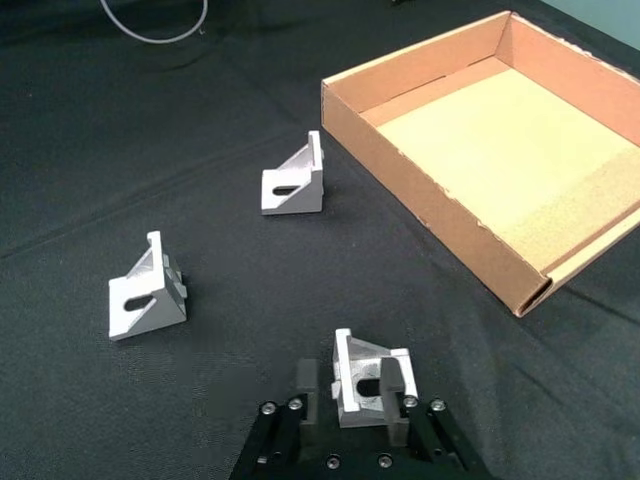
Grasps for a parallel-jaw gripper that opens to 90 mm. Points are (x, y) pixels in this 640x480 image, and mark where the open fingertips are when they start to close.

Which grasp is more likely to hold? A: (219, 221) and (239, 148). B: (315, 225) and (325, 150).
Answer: B

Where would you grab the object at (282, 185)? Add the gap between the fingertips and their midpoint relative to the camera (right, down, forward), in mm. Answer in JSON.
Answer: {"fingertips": [[296, 147], [301, 228]], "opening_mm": 72, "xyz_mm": [-14, -37, 262]}

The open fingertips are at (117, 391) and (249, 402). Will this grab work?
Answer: No

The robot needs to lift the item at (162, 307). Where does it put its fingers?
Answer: [[101, 258], [217, 334]]

